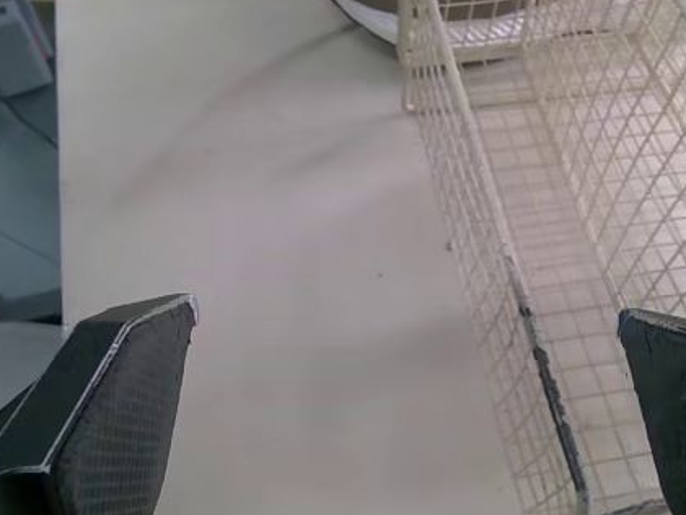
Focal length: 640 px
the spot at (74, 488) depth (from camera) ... 6 centimeters
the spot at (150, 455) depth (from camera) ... 8 centimeters
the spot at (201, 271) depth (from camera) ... 31 centimeters
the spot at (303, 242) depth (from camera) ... 32 centimeters
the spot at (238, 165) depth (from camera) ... 35 centimeters
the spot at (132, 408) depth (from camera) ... 8 centimeters
